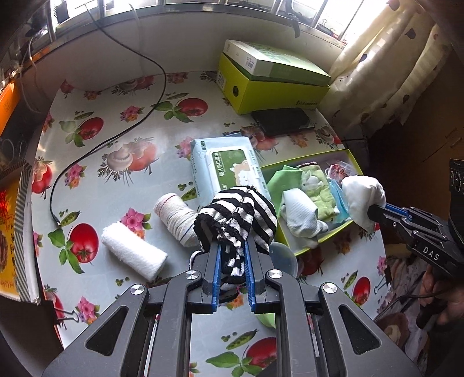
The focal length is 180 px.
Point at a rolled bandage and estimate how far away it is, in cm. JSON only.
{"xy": [177, 215], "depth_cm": 22.6}
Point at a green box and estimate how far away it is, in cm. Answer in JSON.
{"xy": [273, 78], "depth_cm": 30.0}
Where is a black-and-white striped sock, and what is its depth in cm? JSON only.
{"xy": [241, 215], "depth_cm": 11.3}
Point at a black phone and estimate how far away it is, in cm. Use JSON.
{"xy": [283, 120], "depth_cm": 38.6}
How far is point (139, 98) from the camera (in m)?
0.348
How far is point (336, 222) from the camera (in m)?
0.301
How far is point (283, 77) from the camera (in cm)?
30.3
